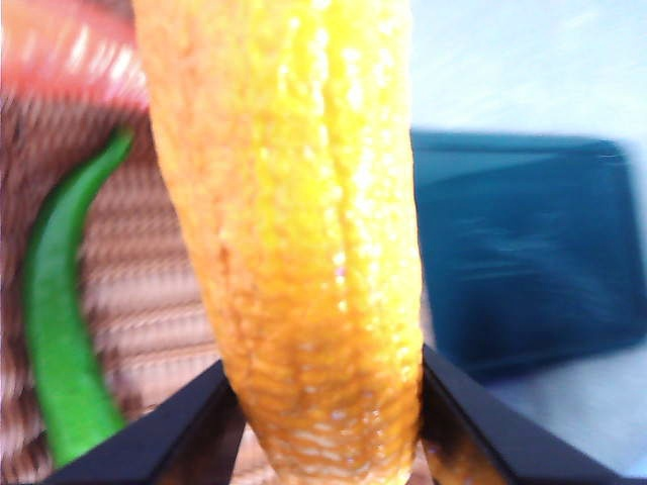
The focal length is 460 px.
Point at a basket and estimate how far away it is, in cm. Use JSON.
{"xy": [153, 304], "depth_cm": 21.8}
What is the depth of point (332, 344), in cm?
8.0
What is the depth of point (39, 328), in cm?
18.0
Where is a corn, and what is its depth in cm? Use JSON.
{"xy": [304, 232], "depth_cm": 7.3}
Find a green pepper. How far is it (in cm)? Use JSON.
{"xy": [66, 345], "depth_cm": 18.3}
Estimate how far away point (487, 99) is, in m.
0.328
